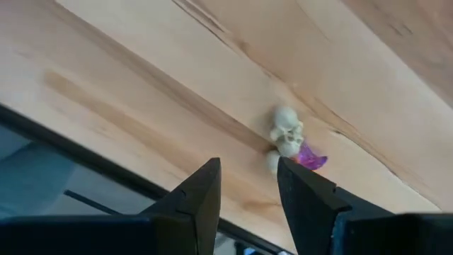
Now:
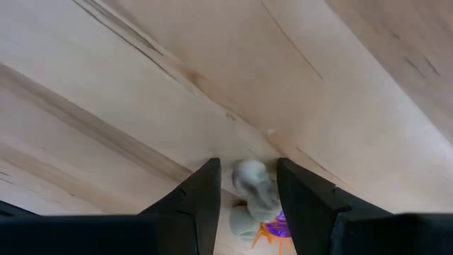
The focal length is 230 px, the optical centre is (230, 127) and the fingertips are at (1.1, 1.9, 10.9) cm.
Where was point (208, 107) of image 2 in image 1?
[251, 67]
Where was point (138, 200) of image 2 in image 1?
[201, 151]
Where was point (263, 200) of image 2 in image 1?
[290, 140]
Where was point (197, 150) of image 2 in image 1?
[242, 102]
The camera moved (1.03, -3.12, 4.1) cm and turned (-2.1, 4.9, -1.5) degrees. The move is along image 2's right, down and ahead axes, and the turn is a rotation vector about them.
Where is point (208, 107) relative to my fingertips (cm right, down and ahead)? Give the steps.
Match in image 1: (251, 67)
Lens distortion: small
Corrected for the turn = (251, 67) rotated by (2.1, -4.9, 1.5) degrees = (233, 59)
Shift in y = 59 − 107 = -48 px
Pixels from centre = 59 − 127 = -68 px
Depth = (focal length × move down − pixels from centre × move ahead) / shift = (230 × (-3.12) − (-68) × 4.1) / (-48) = (-717.6 − (-278.8)) / (-48) = -438.8 / (-48) = 9.1 cm
Right of the camera = (x − centre x) × depth / focal length = (208 − 230) × 9.1 / 230 = -0.9 cm
Down from the camera = (y − centre y) × depth / focal length = (107 − 127) × 9.1 / 230 = -0.8 cm
From the fingertips = (right, down, depth) − fingertips = (-0.9, -0.8, 9.1) − (1.1, 1.9, 10.9) = (-2.0, -2.7, -1.8) cm
Between the fingers? no
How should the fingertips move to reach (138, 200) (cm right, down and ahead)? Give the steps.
Match in image 1: (201, 151)
Lens distortion: small
Corrected for the turn = (201, 151) rotated by (2.1, -4.9, 1.5) degrees = (180, 142)
Shift in y = 142 − 200 = -58 px
Pixels from centre = 142 − 127 = 15 px
Depth = (focal length × move down − pixels from centre × move ahead) / shift = (230 × (-3.12) − 15 × 4.1) / (-58) = (-717.6 − 61.5) / (-58) = -779.1 / (-58) = 13.4 cm
Right of the camera = (x − centre x) × depth / focal length = (138 − 230) × 13.4 / 230 = -5.4 cm
Down from the camera = (y − centre y) × depth / focal length = (200 − 127) × 13.4 / 230 = 4.3 cm
From the fingertips = (right, down, depth) − fingertips = (-5.4, 4.3, 13.4) − (1.1, 1.9, 10.9) = (-6.5, 2.4, 2.5) cm
Between the fingers? no
